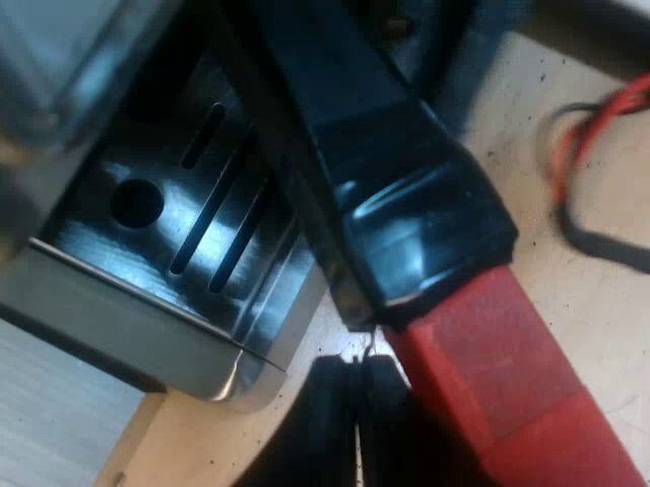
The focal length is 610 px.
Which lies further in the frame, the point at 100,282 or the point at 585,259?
the point at 585,259

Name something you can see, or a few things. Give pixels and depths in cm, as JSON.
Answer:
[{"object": "slotted drip tray", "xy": [173, 213], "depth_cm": 22.9}, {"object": "pale wooden tabletop", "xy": [569, 294], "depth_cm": 30.3}]

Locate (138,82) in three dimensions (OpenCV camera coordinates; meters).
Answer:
(-0.075, -0.068, 0.239)

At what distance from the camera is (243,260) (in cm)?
22.8

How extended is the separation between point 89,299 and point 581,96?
0.862 feet

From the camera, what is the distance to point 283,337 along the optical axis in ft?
0.785

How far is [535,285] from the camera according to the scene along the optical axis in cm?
30.2

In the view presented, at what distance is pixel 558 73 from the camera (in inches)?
12.99

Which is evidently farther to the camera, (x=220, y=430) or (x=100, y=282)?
(x=220, y=430)

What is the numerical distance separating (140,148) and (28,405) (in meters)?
0.100

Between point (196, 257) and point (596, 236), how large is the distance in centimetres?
20.1

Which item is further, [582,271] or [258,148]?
[582,271]

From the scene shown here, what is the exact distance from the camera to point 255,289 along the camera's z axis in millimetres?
226

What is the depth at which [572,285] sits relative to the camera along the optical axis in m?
0.304

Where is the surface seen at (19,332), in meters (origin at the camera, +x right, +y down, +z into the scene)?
(-0.111, 0.026, 0.220)

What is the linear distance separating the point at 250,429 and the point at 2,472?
0.097m

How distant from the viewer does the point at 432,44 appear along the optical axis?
275 mm

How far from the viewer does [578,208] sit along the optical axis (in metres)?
0.314
